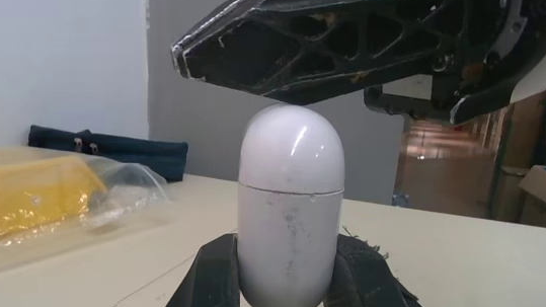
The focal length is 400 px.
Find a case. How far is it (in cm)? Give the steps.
Pixel: (290, 213)
Edges: (238, 209), (340, 216)
Span in the image = √((340 - 238)² + (216 - 209)²) = 102 px
Real span ≈ 2.1 cm
Depth = focal length × real span / span in the image = 400 × 2.1 / 102 = 8.2 cm
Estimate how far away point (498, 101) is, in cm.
12.3
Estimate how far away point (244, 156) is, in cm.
8.0
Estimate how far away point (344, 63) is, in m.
0.094
